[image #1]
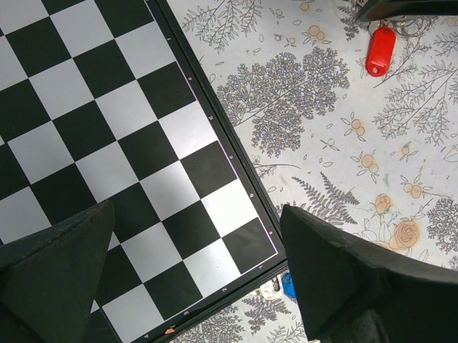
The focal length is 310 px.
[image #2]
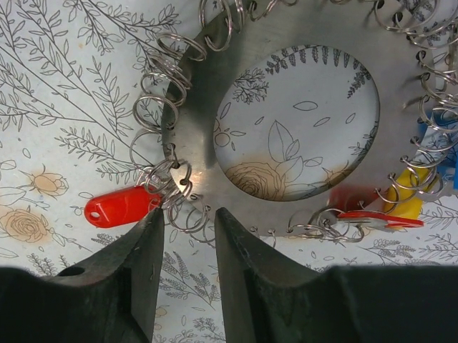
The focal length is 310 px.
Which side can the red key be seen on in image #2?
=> Left.
